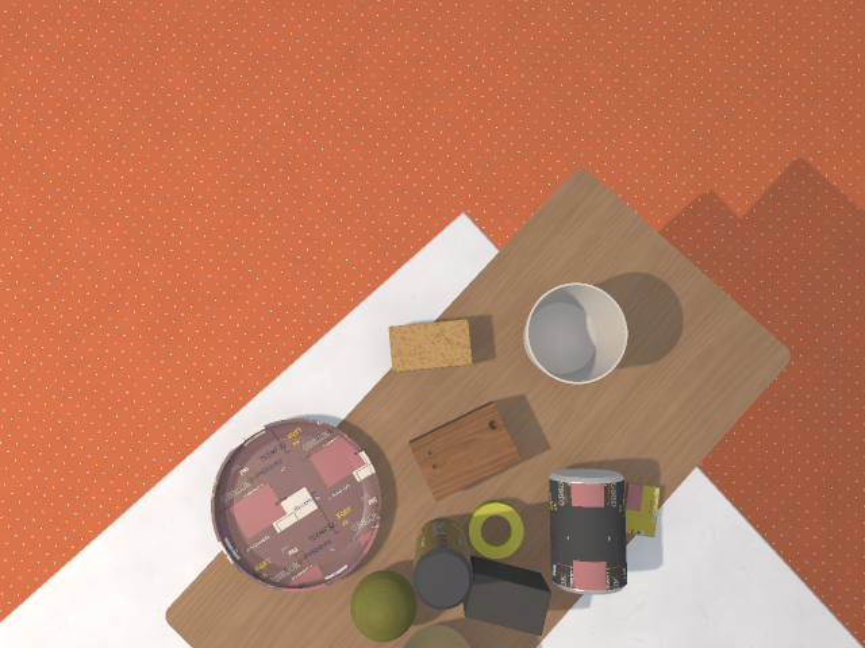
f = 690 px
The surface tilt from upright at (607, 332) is 6°.
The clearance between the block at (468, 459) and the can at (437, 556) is 2.4 cm.
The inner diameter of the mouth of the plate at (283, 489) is 17.0 cm.
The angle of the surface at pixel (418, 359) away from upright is 90°.
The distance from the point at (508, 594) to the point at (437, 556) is 10.9 cm.
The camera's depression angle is 86°.
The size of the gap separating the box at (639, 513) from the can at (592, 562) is 1.4 cm.
